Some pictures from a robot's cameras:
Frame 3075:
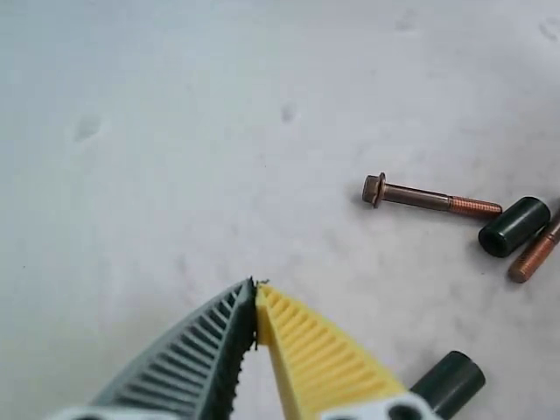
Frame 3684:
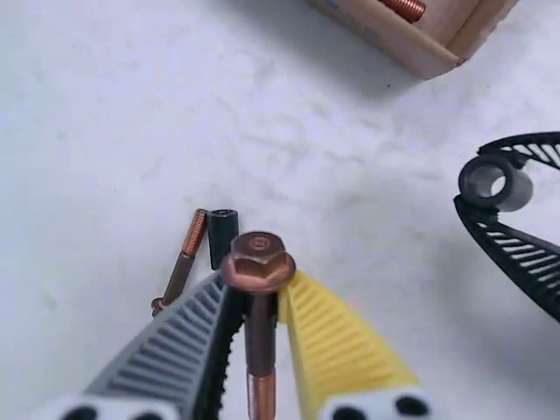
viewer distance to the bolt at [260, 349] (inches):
4.9
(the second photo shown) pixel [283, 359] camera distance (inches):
9.6
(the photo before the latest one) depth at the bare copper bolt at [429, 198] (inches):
8.4
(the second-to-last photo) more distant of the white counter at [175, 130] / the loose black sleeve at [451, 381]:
white counter
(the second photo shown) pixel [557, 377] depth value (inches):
8.8
